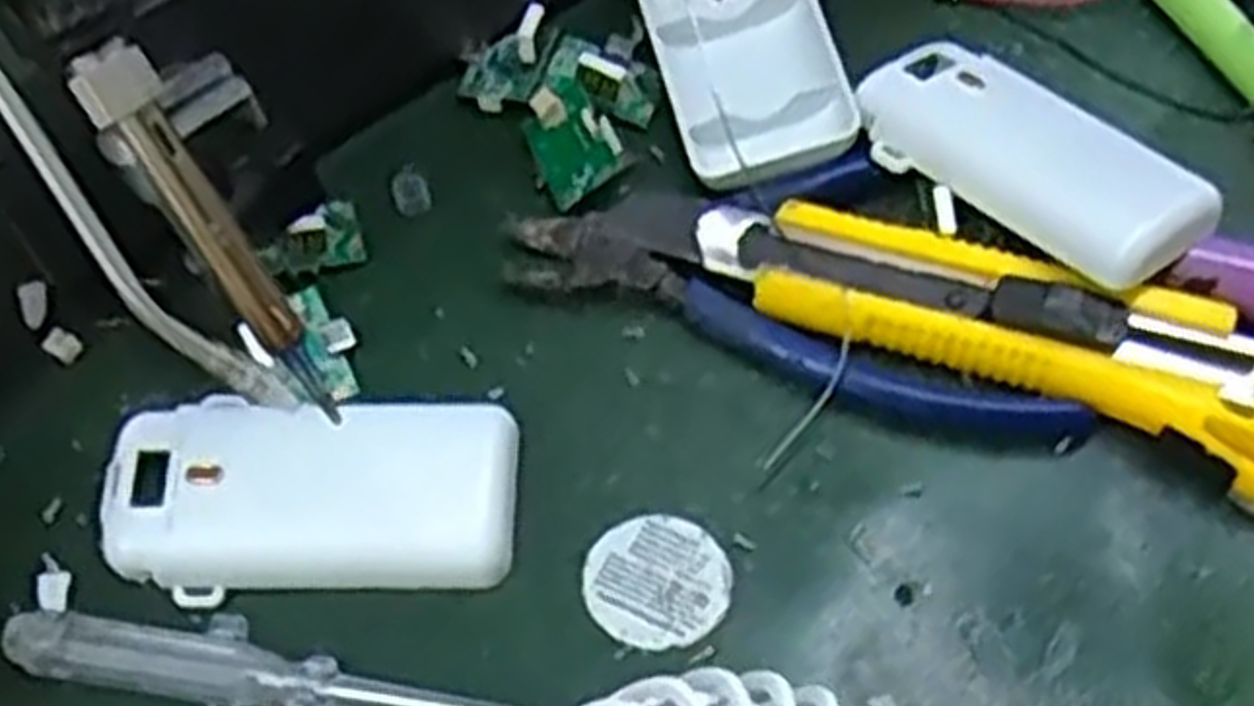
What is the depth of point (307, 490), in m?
0.329
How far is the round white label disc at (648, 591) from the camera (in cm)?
33.8
